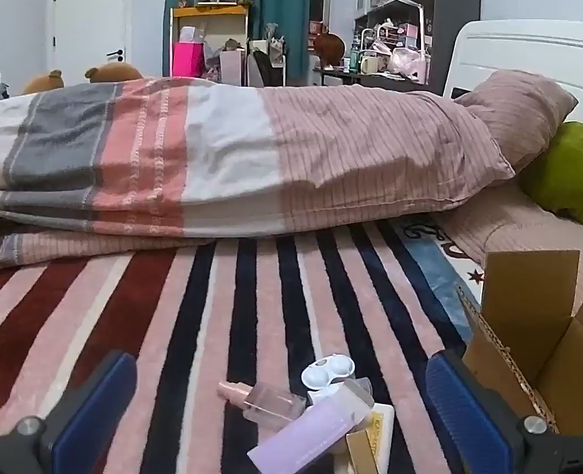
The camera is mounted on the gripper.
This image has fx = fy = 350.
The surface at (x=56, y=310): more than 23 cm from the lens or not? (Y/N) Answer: Y
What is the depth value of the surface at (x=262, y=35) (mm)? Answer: Somewhere near 2484 mm.
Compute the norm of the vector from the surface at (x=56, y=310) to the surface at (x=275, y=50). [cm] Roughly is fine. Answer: It comes to 257 cm.
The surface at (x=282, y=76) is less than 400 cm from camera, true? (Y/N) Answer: Y
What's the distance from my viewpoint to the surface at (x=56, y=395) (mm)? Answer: Somewhere near 272 mm.
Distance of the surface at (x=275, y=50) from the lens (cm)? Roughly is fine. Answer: I'd say 242 cm.
